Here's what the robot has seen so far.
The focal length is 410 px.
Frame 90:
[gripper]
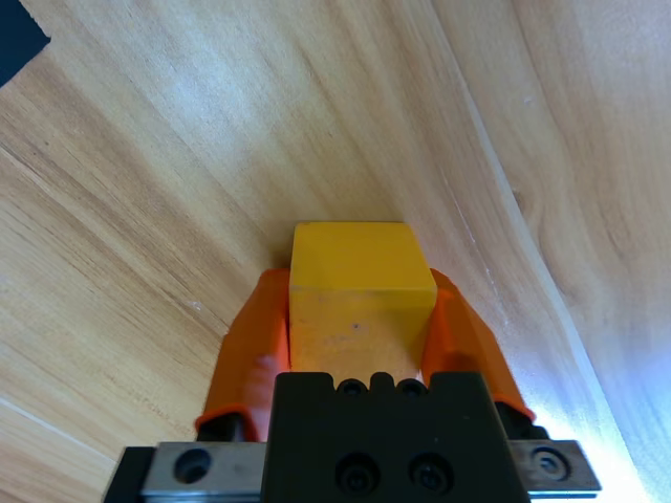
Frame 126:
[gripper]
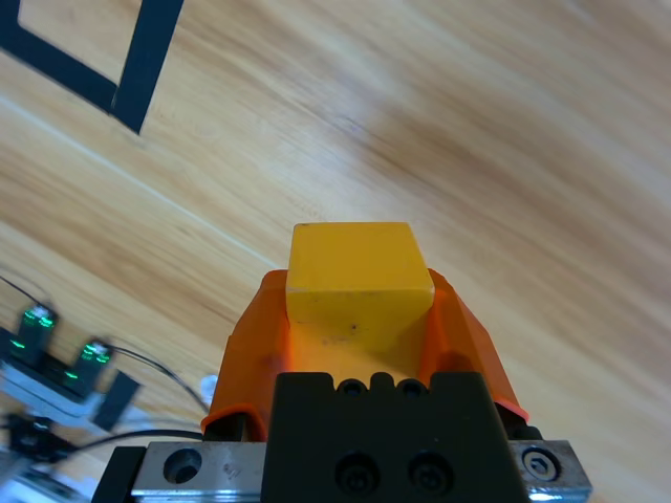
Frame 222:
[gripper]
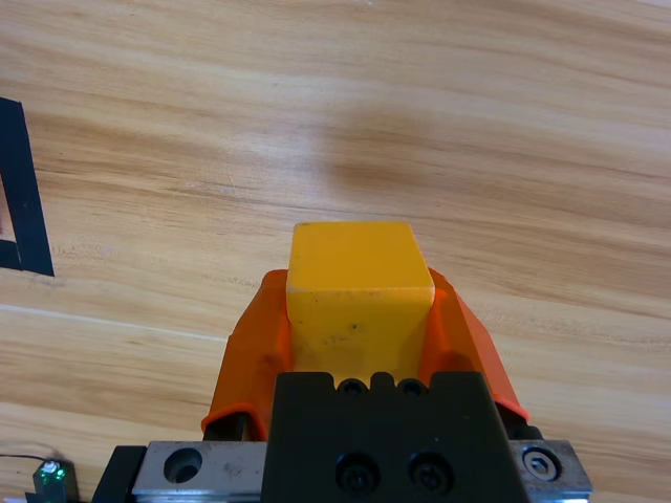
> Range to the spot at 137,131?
20.8 cm
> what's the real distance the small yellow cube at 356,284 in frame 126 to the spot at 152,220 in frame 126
19.8 cm
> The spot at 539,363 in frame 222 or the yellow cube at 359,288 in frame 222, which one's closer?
the yellow cube at 359,288 in frame 222
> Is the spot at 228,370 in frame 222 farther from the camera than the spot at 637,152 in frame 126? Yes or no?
no
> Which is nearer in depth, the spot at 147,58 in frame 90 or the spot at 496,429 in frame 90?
the spot at 496,429 in frame 90
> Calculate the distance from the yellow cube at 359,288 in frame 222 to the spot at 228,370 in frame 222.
4.1 cm
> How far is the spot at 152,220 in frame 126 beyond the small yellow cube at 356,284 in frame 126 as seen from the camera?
14.9 cm
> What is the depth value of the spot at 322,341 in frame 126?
12.6 cm
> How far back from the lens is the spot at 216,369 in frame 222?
27.7 cm
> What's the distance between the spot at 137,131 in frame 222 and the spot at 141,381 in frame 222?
17.4 cm
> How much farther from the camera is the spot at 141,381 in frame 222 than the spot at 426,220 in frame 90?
14.6 cm
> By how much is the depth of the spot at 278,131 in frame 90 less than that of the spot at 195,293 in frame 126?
16.9 cm
